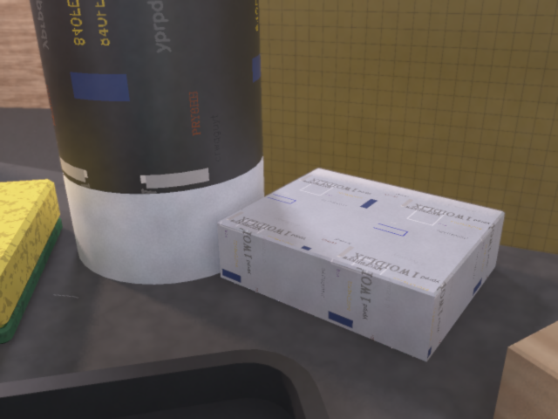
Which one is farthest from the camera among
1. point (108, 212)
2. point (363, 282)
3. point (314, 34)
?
point (314, 34)

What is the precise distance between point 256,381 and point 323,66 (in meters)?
0.50

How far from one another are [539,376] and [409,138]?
48.6 cm

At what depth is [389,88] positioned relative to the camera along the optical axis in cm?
58.3

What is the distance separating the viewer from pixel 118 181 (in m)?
0.20

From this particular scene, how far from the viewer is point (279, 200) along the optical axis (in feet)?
0.76

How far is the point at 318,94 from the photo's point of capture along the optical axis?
2.025 ft

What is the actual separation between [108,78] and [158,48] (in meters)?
0.02

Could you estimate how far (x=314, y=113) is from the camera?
2.060ft

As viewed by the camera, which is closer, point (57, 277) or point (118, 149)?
point (118, 149)

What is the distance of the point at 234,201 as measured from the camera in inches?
8.73

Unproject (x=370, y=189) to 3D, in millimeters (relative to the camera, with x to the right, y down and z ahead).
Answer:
(41, -9, 240)

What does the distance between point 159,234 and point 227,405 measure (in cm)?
7.9

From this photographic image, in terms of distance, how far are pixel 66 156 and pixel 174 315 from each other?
76mm

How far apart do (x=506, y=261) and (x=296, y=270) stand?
0.327 feet

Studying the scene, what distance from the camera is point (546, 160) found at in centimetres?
54.9

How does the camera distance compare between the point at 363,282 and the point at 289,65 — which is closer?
the point at 363,282

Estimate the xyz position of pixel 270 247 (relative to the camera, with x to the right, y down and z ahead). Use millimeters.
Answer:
(-3, 14, 200)

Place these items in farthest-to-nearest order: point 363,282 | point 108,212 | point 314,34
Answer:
point 314,34 > point 108,212 > point 363,282

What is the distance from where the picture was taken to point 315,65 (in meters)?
0.60

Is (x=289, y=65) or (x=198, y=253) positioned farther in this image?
(x=289, y=65)

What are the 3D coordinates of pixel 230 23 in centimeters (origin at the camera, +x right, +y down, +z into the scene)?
(-1.7, -6.7, 19.5)

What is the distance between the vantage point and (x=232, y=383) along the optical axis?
156mm
